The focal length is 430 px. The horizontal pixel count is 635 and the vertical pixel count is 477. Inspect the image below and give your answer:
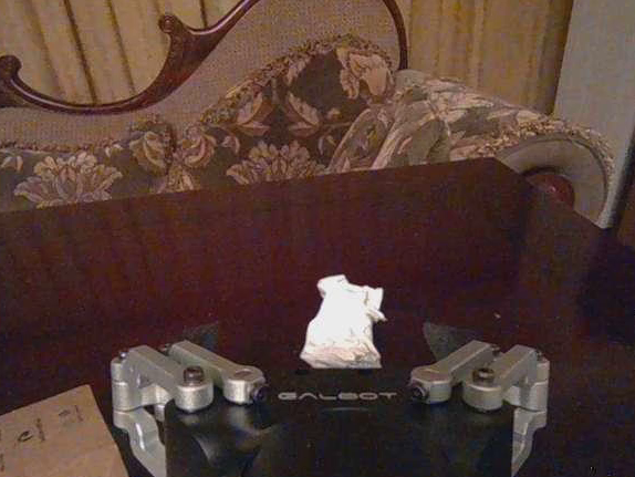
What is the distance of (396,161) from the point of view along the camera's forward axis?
0.863 metres

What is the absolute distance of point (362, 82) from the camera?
4.254ft

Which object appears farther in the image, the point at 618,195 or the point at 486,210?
the point at 618,195

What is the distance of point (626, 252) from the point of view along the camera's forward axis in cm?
31.5

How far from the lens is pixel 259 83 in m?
1.299

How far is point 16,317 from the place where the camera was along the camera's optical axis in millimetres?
290

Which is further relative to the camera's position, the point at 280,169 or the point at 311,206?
the point at 280,169

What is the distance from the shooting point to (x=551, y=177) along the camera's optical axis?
34.51 inches

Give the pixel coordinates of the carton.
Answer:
(29, 448)

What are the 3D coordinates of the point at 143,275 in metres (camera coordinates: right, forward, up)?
(-0.134, 0.327, -0.028)

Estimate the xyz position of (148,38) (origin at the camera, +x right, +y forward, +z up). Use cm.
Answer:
(-75.8, 188.9, 90.1)

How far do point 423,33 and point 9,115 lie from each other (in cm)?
178.1

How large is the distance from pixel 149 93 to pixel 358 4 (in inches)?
31.03

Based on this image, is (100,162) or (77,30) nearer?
(100,162)

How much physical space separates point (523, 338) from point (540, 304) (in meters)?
0.035

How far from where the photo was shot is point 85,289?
315mm

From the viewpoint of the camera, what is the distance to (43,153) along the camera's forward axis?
4.325 feet

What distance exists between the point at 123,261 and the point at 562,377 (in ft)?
1.024
